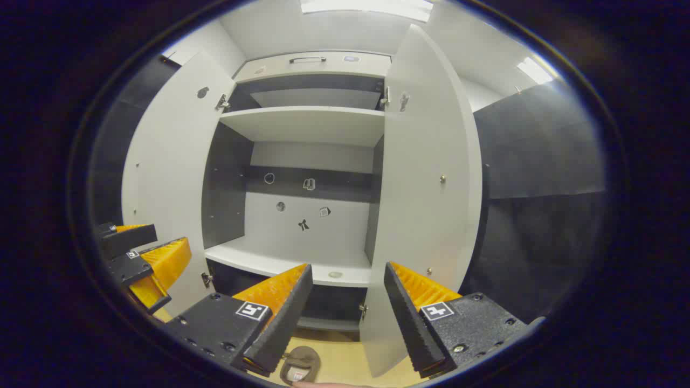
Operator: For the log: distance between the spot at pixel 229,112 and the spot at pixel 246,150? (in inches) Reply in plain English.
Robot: They're about 9.4 inches apart.
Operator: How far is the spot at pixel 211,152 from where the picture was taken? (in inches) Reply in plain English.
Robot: 14.8 inches.
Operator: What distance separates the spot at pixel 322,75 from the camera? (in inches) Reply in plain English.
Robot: It's roughly 15.6 inches from the lens.
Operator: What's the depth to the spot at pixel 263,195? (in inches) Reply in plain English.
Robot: Around 25.2 inches.
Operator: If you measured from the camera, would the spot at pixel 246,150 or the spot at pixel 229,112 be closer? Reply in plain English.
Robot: The nearer one is the spot at pixel 229,112.
